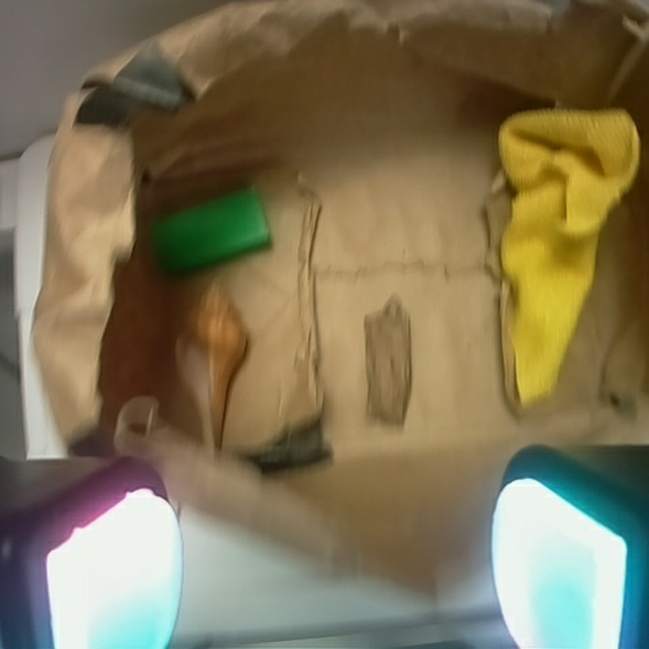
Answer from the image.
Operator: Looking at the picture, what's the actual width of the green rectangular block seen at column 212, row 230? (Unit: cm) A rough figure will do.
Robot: 3 cm
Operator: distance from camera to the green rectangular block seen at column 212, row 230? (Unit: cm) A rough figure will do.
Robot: 24 cm
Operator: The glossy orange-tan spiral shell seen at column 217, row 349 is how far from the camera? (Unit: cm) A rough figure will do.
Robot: 23 cm
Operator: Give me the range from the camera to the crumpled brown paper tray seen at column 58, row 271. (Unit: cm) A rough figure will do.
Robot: 14 cm
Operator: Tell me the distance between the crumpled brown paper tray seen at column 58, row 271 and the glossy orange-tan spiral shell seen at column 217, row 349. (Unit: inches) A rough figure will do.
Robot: 4 in
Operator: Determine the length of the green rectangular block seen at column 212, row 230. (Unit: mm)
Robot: 64 mm
